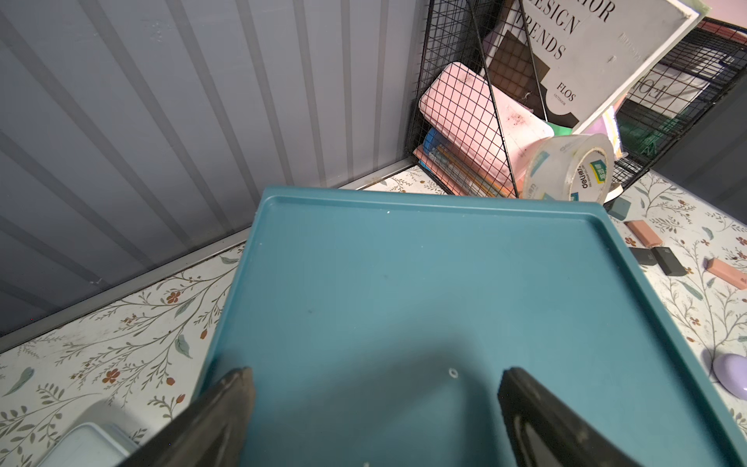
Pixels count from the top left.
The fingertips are 0.230 m off the tabletop.
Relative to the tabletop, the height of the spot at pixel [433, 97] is 0.121 m.
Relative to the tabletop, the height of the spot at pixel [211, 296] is 0.000 m.
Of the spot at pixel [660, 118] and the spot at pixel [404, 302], the spot at pixel [404, 302] is higher.
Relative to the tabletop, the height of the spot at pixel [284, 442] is 0.221 m.
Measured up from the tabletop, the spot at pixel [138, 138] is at 0.157 m.
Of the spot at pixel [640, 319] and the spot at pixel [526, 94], the spot at pixel [640, 319] is higher.
